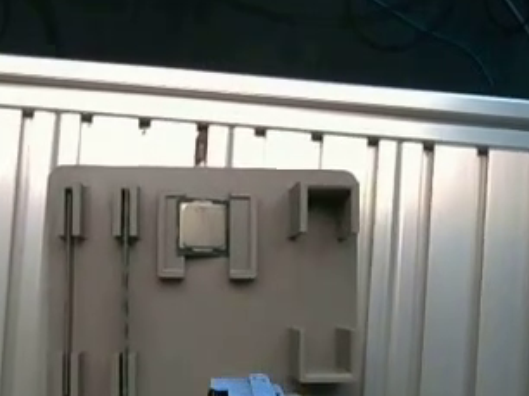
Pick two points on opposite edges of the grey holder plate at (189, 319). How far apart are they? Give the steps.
Physical size: about 19.9 cm
Edge pixels: (49, 329), (355, 329)
Apparent size = 355 - 49 = 306 px
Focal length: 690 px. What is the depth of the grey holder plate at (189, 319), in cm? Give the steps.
Depth = focal length * physical size / apparent size = 690 * 19.9 / 306 = 44.9 cm
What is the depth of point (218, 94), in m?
0.470
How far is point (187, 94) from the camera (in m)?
0.470
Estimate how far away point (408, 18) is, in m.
1.325
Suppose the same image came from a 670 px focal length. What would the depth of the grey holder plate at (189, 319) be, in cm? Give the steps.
Depth = focal length * physical size / apparent size = 670 * 19.9 / 306 = 43.6 cm
